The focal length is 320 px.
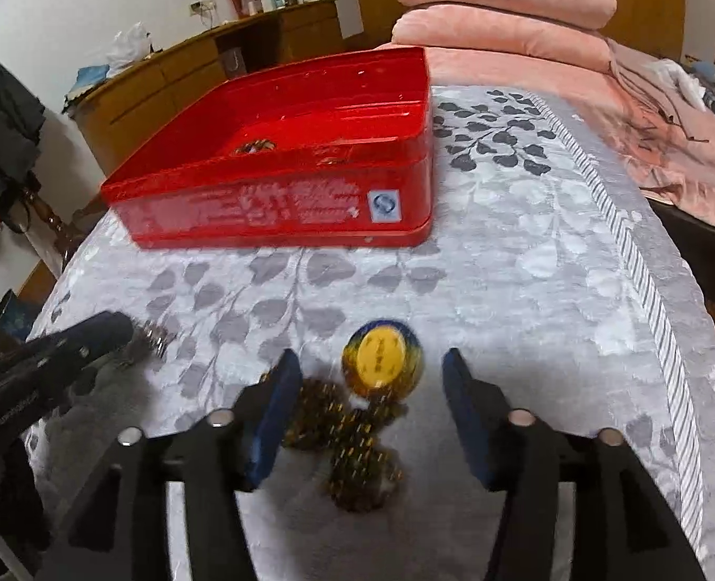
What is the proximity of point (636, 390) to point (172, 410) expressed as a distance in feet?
0.742

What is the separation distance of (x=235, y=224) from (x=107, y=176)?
6.282ft

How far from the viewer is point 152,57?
39.74 inches

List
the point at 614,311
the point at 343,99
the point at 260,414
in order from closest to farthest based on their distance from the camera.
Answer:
the point at 260,414 < the point at 614,311 < the point at 343,99

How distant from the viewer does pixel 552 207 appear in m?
0.179

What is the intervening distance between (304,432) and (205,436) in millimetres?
59

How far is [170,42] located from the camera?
1.340 m

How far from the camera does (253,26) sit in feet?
5.094

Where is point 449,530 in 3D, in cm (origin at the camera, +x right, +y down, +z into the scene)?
(3.2, 8.8, 9.1)

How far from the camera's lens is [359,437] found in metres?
0.116

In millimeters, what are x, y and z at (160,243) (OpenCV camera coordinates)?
(-156, -35, 219)

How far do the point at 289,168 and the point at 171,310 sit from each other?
11.8cm

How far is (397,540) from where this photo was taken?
0.303 ft

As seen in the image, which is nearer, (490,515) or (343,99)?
(490,515)

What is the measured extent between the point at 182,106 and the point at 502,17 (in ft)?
4.931

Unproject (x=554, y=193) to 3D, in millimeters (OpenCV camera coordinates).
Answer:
(136, -66, 186)

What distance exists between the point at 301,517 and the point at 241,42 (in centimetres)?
234.8

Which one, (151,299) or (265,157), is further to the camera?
(151,299)

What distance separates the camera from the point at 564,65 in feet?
1.789

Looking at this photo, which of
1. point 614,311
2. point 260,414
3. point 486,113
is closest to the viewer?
point 260,414

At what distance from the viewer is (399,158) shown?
13.6 centimetres

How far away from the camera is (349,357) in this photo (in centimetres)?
13.5
